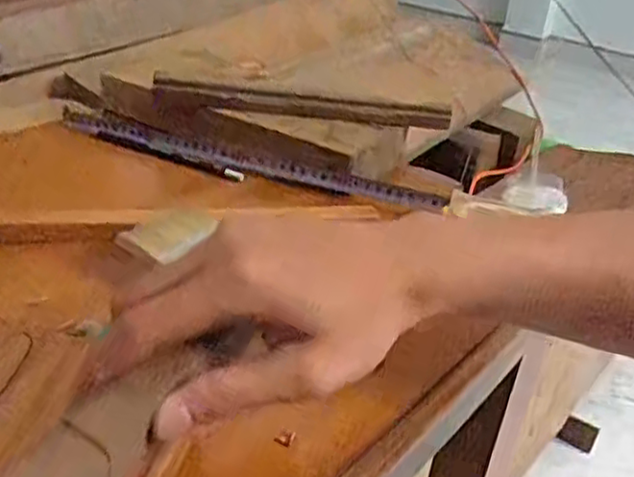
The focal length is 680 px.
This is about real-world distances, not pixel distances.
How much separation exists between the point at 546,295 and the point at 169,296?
186 millimetres

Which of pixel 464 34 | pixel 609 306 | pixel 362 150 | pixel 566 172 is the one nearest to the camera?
pixel 609 306

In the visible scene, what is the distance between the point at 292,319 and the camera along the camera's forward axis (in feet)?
0.877

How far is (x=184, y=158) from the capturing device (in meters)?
0.607

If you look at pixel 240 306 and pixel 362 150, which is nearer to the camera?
pixel 240 306

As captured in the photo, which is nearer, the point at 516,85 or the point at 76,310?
the point at 76,310

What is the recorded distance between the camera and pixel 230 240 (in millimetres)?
279

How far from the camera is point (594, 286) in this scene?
0.344m

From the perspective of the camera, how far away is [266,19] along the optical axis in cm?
152.0

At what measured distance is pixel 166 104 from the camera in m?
0.629

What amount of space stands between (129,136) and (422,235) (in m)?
0.404

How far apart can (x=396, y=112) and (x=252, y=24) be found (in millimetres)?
1008

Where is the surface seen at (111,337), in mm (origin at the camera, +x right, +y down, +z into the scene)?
(-79, 38, 262)

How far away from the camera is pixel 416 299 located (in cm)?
29.8

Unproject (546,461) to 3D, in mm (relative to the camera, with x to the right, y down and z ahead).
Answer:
(410, 398, 1213)

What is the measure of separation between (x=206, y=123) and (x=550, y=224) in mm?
362

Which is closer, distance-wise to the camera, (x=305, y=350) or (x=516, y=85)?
(x=305, y=350)

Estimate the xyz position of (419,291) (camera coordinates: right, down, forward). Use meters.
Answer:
(0.045, 0.024, 0.300)

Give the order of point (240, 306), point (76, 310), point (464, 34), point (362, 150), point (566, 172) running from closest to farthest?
point (240, 306), point (76, 310), point (362, 150), point (566, 172), point (464, 34)

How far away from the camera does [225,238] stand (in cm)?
28.1

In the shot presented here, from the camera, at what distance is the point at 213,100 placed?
624 millimetres

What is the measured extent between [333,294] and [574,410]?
43.42 inches

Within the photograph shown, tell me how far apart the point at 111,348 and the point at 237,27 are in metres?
1.397
